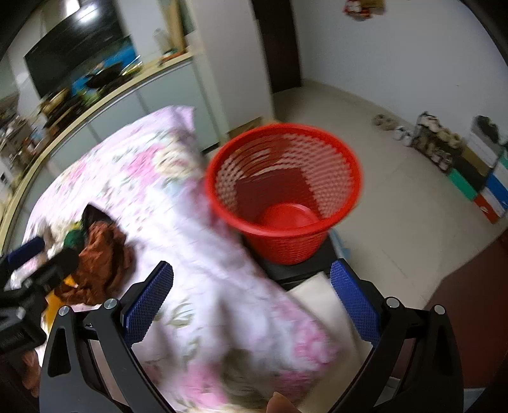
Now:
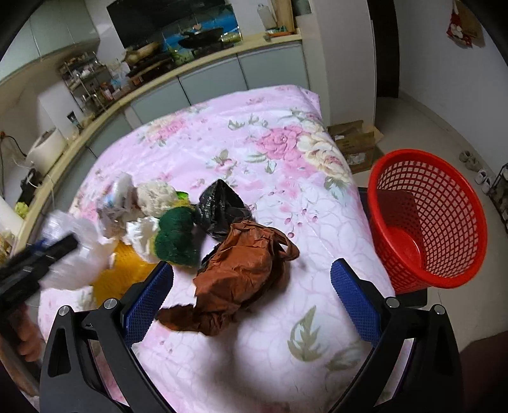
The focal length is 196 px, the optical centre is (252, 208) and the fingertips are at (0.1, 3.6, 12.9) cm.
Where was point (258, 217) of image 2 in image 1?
[120, 224]
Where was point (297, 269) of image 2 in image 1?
[139, 251]
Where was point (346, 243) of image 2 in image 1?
[170, 222]
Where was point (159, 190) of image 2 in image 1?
[63, 223]
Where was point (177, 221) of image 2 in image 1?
[72, 239]
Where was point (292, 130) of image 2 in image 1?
[151, 150]
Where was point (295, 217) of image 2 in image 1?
[141, 216]
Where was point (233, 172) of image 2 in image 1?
[111, 197]
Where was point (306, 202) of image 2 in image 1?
[148, 202]
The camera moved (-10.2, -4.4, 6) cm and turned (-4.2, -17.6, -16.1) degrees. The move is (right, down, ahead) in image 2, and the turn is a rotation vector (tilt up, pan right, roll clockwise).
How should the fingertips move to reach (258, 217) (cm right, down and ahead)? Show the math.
Match in image 1: (120, 224)
Lens distortion: too large to triangulate
Depth by eye ≈ 19.7 cm
Right of the camera = (x - centre x) × depth / focal length = (258 - 252) × 19.7 / 196 = 0.6 cm
Down from the camera = (y - centre y) × depth / focal length = (217 - 208) × 19.7 / 196 = 0.9 cm
Offset = (right, down, depth) - fingertips = (0.6, 0.9, 19.7) - (0.1, 3.6, 12.9) = (0.5, -2.7, 6.8) cm
If I closed now, would that point be between the fingertips? no
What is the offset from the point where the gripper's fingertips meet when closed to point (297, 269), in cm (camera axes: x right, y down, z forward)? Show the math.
Match in image 1: (139, 251)
Lens distortion: too large to triangulate
Depth by eye ≈ 15.2 cm
Right of the camera ≈ 3.7 cm
Down from the camera ≈ 5.0 cm
Offset = (right, down, depth) - fingertips = (3.7, 5.0, 15.2) - (0.1, 3.6, 12.9) = (3.6, 1.4, 2.3) cm
If I closed now, would that point be between the fingertips? no
